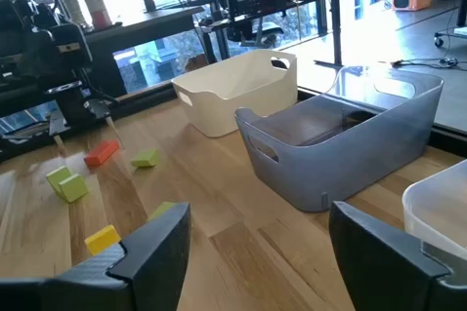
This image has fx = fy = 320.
Prompt: Which way should I jog the tool to line it up with the light green cube-like block at (74, 189), left or right?
Response: left

Prompt: From the tips of the fingers, how far forward along the approach axis is the light green cube-like block at (74, 189)?
Response: 11.7 inches

